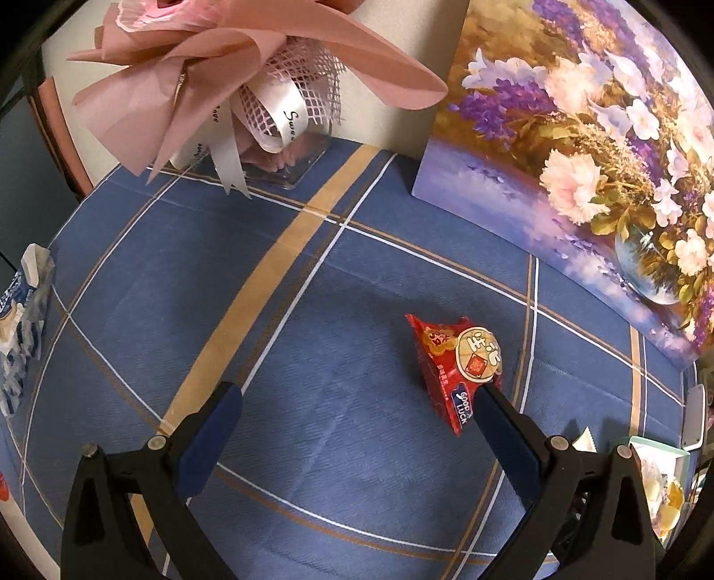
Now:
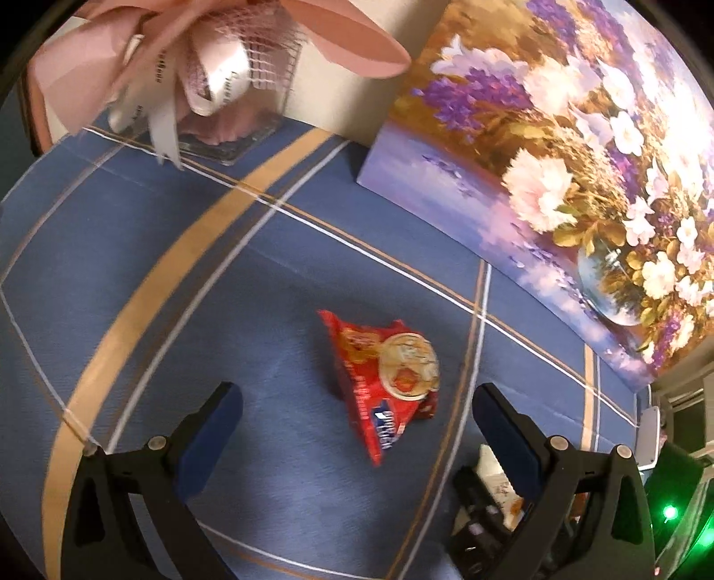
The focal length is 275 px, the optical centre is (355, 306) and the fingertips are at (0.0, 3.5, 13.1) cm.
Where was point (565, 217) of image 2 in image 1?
[599, 207]
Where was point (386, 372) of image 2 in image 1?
[461, 361]
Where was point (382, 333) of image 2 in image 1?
[454, 329]
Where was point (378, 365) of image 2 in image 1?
[455, 356]
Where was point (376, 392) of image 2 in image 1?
[454, 377]
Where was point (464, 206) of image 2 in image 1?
[509, 208]
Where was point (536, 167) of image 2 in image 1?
[567, 164]
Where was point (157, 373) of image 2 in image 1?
[255, 380]
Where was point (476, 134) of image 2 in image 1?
[511, 141]
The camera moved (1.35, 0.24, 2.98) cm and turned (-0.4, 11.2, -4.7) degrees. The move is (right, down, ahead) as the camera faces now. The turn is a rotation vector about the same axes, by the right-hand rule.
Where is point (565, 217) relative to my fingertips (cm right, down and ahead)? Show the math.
In image 1: (599, 207)
Lens distortion: too large to triangulate
Estimated depth ≈ 19.0 cm
Right of the camera ≈ 19.5 cm
Down from the camera ≈ -8.3 cm
Offset = (right, down, depth) - fingertips = (19.5, -8.3, 19.0) - (0.0, 3.5, 13.1) = (19.5, -11.8, 5.9) cm
Between the fingers? no
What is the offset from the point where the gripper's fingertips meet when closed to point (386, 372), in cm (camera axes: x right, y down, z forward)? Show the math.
In image 1: (461, 361)
Lens distortion: too large to triangulate
Estimated depth ≈ 12.2 cm
Right of the camera = (x - centre x) × depth / focal length = (386 - 355) × 12.2 / 275 = 1.4 cm
Down from the camera = (y - centre y) × depth / focal length = (372 - 306) × 12.2 / 275 = 2.9 cm
Offset = (right, down, depth) - fingertips = (1.4, 2.9, 12.2) - (0.0, 3.5, 13.1) = (1.4, -0.6, -0.9) cm
Between the fingers? yes
